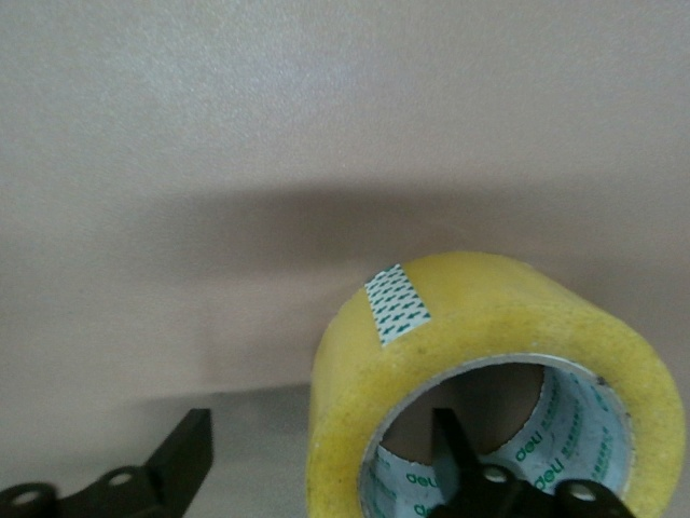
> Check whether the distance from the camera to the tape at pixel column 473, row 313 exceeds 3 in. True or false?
True
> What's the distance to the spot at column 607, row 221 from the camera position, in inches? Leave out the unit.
5.8
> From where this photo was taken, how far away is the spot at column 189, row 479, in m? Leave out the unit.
0.131
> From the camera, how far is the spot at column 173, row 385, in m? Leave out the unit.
0.154
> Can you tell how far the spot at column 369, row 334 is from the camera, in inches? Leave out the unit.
4.7
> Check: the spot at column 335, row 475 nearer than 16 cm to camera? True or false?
True
